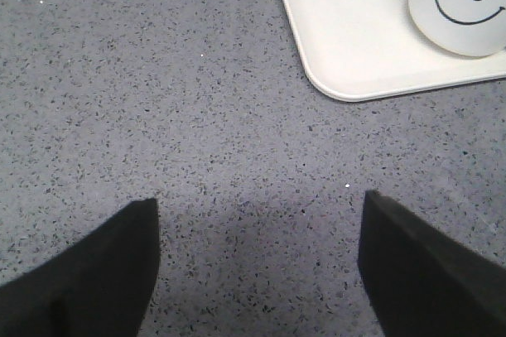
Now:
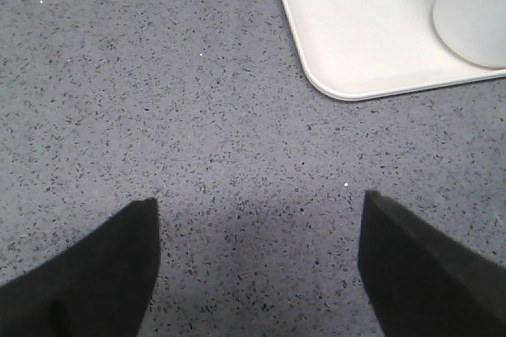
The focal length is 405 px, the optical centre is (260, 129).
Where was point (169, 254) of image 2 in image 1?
[170, 256]
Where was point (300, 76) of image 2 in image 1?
[301, 77]
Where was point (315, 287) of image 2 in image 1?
[317, 289]
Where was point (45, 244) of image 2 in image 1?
[45, 246]
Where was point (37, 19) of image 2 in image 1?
[37, 19]
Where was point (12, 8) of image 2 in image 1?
[12, 8]
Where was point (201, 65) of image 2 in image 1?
[202, 66]
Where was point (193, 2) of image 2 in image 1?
[193, 2]
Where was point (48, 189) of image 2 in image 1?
[48, 190]
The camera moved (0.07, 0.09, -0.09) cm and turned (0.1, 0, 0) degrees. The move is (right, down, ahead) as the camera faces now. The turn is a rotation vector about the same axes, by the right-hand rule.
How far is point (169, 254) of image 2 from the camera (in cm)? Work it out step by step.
Match in image 1: (170, 256)
Lens distortion: small
With the camera's turn undone = (170, 256) rotated by (-0.1, 0, 0) degrees = (170, 257)
Parallax in y = 257 - 254 = 3 px, too small to triangulate
Depth by eye ≈ 24.1 cm
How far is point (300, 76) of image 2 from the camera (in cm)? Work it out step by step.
Match in image 1: (301, 77)
Lens distortion: small
With the camera's turn undone = (301, 77) rotated by (-0.1, 0, 0) degrees = (301, 78)
Parallax in y = 78 - 76 = 2 px, too small to triangulate
Depth by eye ≈ 30.5 cm
